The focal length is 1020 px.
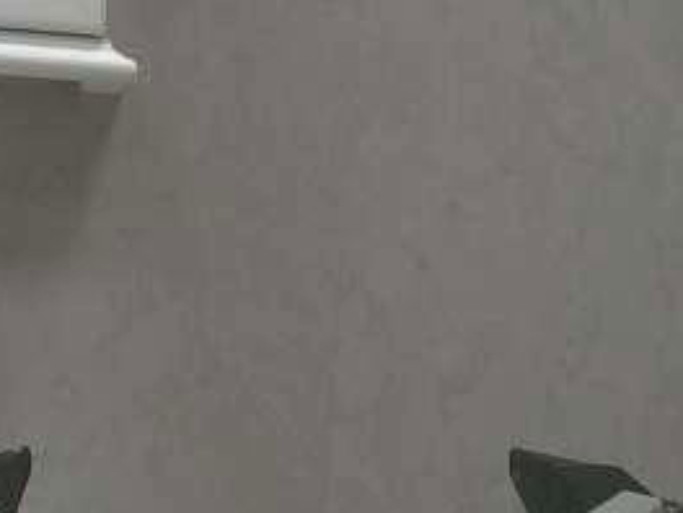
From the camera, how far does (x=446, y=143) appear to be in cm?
71.3

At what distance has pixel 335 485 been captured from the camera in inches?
28.43

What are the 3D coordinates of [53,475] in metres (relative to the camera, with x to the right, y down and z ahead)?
(-0.197, 0.149, 0.670)

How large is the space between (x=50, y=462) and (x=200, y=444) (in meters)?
0.103

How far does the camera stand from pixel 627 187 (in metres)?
0.753

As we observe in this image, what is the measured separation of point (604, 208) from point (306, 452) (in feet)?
0.906

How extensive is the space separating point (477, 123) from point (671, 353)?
0.756 feet

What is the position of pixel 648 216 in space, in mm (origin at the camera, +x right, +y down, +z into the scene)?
(220, -30, 760)

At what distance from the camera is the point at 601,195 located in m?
0.748

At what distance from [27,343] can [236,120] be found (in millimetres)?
205

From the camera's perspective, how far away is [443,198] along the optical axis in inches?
28.25

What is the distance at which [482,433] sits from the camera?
0.747 metres

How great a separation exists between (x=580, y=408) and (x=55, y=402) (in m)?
0.380

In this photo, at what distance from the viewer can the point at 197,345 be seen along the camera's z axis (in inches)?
26.93

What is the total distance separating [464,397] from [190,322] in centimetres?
20.7

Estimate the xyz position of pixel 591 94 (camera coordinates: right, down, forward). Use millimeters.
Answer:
(175, -115, 737)

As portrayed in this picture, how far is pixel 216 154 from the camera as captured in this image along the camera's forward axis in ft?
2.204

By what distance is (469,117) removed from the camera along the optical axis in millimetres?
715
